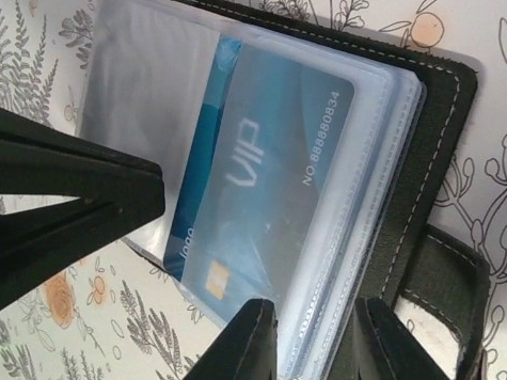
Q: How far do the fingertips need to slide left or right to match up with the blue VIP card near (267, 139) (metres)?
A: 0.016 to the left
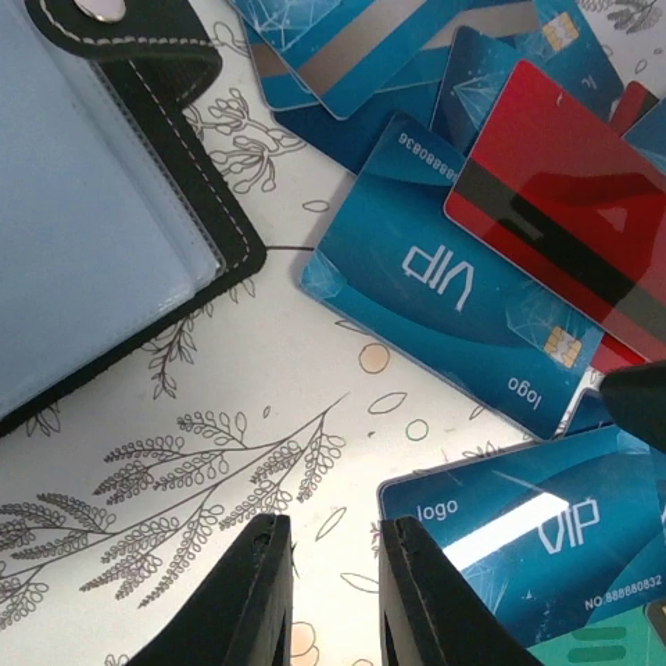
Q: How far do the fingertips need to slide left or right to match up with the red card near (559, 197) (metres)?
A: 0.063 to the right
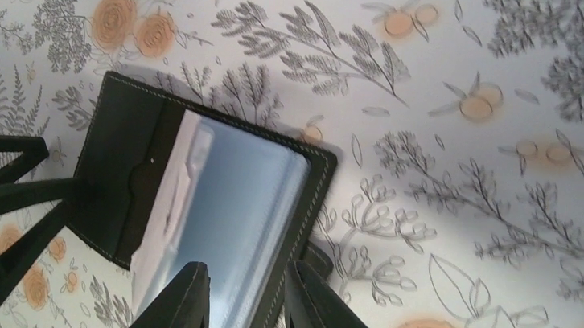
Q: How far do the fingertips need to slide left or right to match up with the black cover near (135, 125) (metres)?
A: 0.067 to the left
